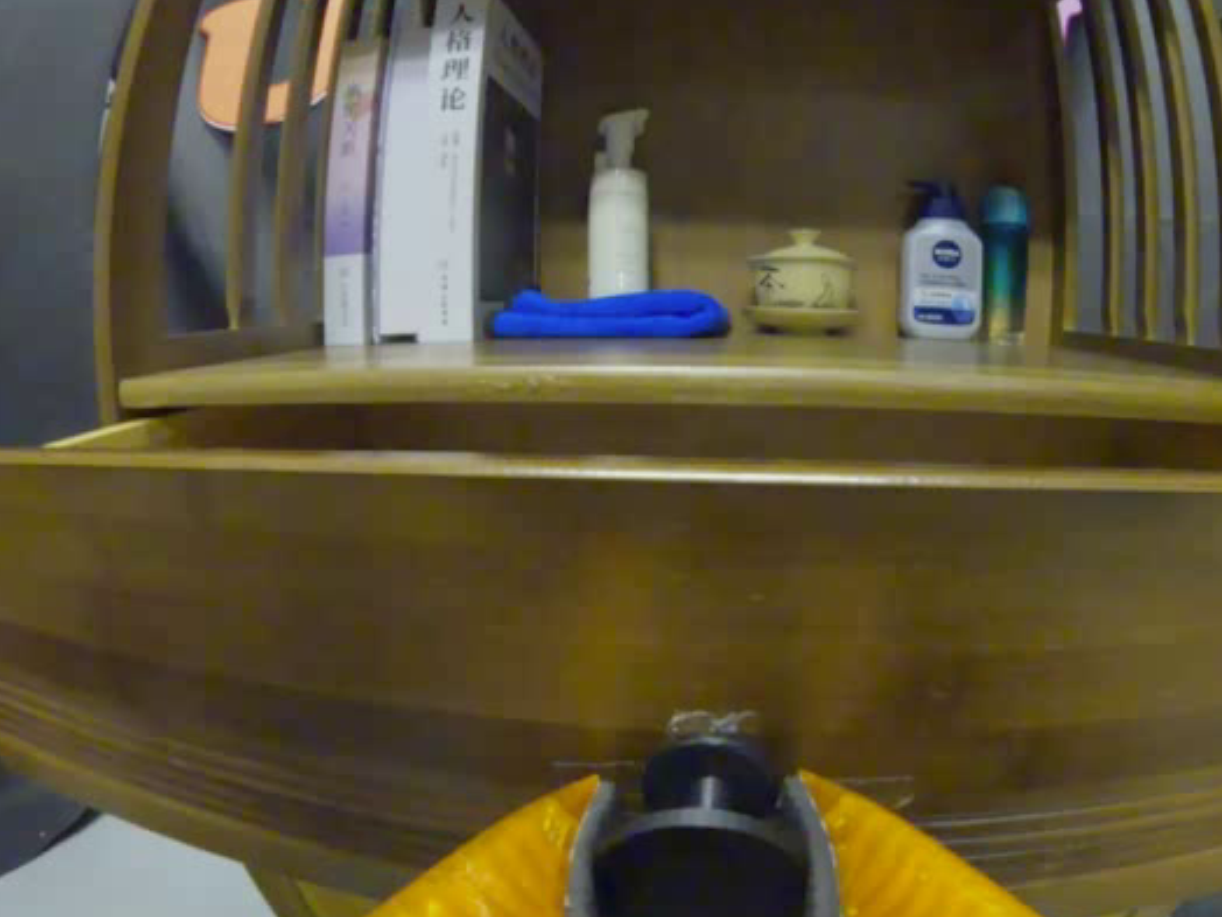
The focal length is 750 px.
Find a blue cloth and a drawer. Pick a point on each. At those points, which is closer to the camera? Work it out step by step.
Blue cloth: at (663, 309), depth ≈ 44.3 cm
Drawer: at (1141, 642), depth ≈ 13.3 cm
Comparison: 13.3 < 44.3
Closer to the camera: drawer
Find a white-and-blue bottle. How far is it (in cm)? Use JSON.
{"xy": [943, 246], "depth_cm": 52.9}
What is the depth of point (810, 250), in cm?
50.6
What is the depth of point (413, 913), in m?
0.082
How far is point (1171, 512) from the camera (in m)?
0.126
